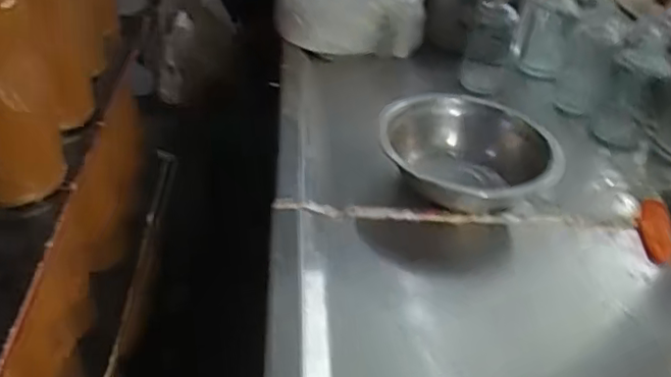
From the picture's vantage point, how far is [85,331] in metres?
0.65

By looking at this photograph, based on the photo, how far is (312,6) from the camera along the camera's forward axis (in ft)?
2.87

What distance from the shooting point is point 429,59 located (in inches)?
33.42

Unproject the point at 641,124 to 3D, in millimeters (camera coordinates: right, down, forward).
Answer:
(344, -72, 732)

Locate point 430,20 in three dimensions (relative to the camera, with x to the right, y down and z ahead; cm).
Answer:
(12.9, -22.7, 88.0)

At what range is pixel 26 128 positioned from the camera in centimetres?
55.9

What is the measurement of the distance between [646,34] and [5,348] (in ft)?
2.32

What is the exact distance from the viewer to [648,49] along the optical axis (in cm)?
73.6

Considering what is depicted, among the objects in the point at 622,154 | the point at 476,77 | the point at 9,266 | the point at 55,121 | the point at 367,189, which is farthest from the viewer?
the point at 476,77

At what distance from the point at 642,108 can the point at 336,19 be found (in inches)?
15.98

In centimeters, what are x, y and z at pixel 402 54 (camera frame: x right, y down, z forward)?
(8.7, -17.4, 84.8)

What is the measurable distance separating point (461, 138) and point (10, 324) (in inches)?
16.77

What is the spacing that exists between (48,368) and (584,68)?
64.9 centimetres

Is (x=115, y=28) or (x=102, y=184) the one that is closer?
(x=102, y=184)

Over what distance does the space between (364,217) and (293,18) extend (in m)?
0.44

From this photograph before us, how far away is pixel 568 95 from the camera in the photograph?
2.645 ft

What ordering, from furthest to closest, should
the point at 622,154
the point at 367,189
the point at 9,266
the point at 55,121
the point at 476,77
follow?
the point at 476,77 → the point at 622,154 → the point at 367,189 → the point at 55,121 → the point at 9,266

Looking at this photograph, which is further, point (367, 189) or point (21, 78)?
point (367, 189)

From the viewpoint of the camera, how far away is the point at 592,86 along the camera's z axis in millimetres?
775

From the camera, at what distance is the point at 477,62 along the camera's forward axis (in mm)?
837

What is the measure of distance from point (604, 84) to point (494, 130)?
0.22m

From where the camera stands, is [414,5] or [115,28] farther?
[414,5]

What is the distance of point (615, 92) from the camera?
0.75 m
